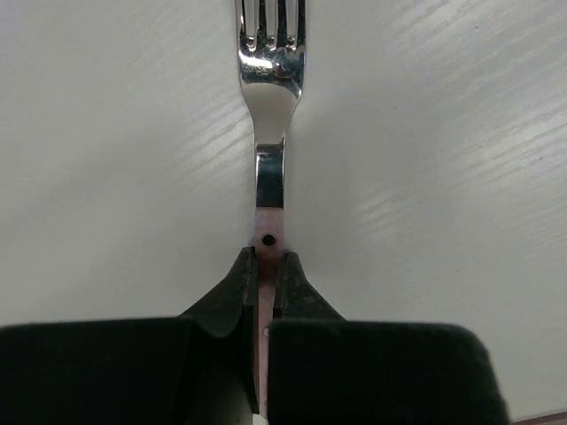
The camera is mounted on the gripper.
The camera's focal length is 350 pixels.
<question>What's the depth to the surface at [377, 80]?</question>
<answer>Maybe 0.12m.</answer>
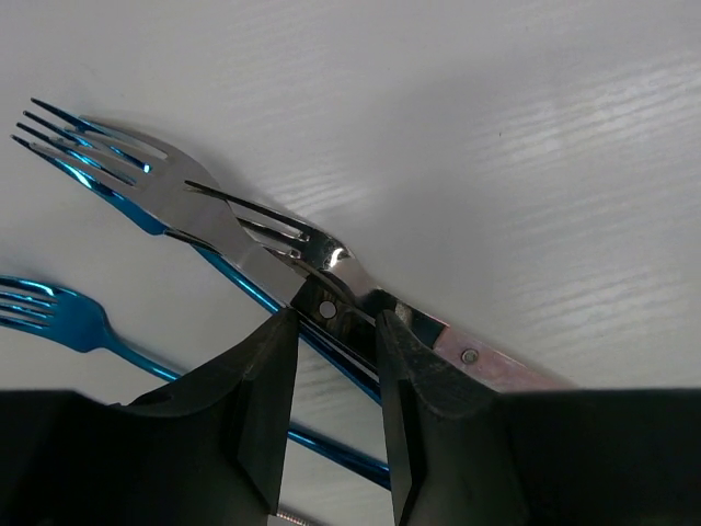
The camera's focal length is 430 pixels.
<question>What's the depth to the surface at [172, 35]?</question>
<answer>Maybe 0.15m.</answer>
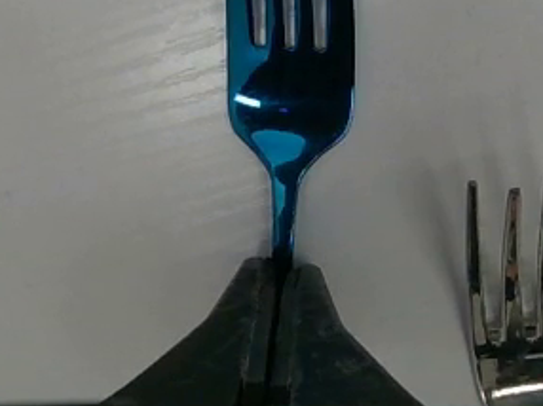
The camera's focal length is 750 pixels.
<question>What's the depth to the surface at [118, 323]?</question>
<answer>Maybe 0.16m.</answer>
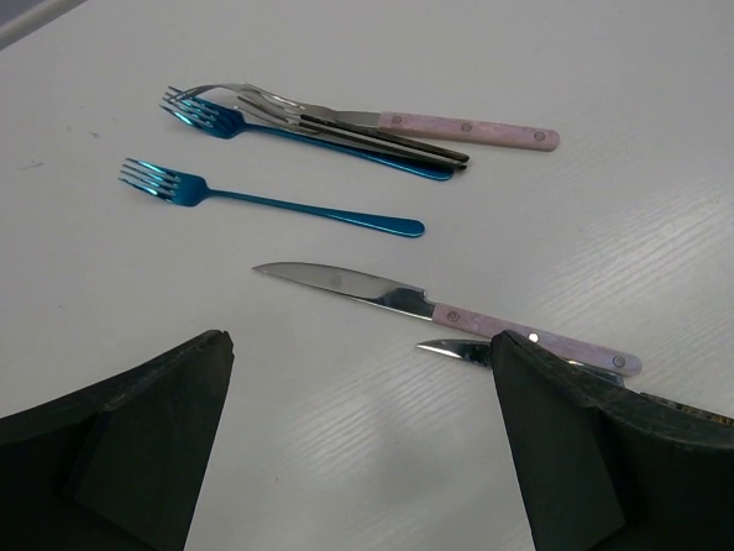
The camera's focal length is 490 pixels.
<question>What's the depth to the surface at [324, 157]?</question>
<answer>Maybe 0.33m.</answer>
